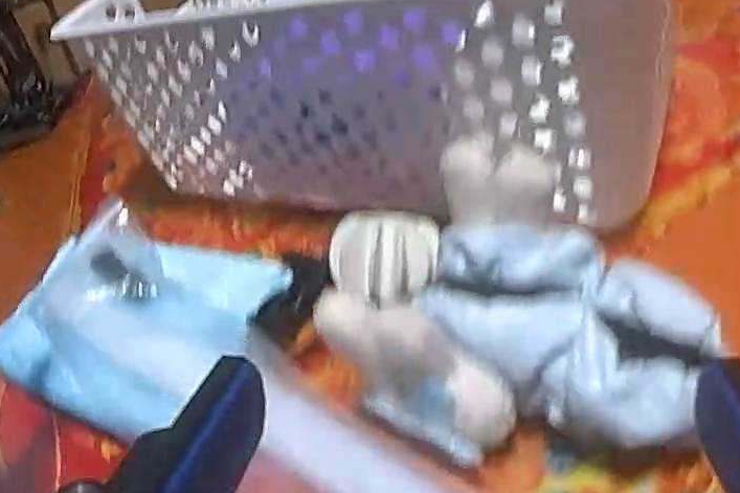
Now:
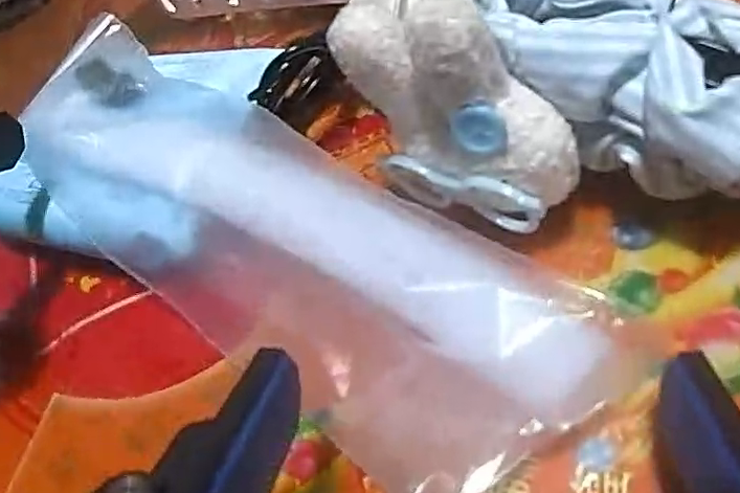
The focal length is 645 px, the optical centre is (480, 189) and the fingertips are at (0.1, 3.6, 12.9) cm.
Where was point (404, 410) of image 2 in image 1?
out of view
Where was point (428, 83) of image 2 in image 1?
[391, 365]
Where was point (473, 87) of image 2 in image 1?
[426, 372]
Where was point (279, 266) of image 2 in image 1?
[268, 473]
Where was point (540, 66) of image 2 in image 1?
[483, 347]
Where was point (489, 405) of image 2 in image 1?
out of view
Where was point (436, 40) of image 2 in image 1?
[398, 342]
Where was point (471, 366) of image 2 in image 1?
out of view
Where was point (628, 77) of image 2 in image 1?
[555, 357]
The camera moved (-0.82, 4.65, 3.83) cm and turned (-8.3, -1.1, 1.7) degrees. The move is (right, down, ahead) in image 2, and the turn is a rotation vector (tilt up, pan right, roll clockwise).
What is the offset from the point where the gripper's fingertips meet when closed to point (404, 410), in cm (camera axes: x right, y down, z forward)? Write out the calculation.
Same point in image 1: out of view, so can't triangulate
Estimated depth ~ 13.9 cm
Right of the camera ~ -1.7 cm
Down from the camera ~ 5.0 cm
From the fingertips = (right, down, depth) - fingertips = (-1.7, 5.0, 13.9) - (0.1, 3.6, 12.9) = (-1.8, 1.4, 1.0) cm
Between the fingers? maybe
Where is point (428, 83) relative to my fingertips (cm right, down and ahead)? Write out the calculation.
Same point in image 1: (391, 365)
Lens distortion: small
With the camera's turn undone = (391, 365) rotated by (8.3, 1.1, -1.7) degrees = (410, 270)
Shift in y = 270 - 83 = 187 px
Pixels from centre = 270 - 189 = 81 px
Depth = (focal length * move down - pixels from centre * move ahead) / shift = (645 * 4.65 - 81 * 3.83) / 187 = (2999.25 - 310.23) / 187 = 2689.02 / 187 = 14.4 cm
Right of the camera = (x - centre x) * depth / focal length = (428 - 480) * 14.4 / 645 = -1.2 cm
Down from the camera = (y - centre y) * depth / focal length = (83 - 189) * 14.4 / 645 = -2.4 cm
From the fingertips = (right, down, depth) - fingertips = (-1.2, -2.4, 14.4) - (0.1, 3.6, 12.9) = (-1.3, -6.0, 1.5) cm
Between the fingers? no
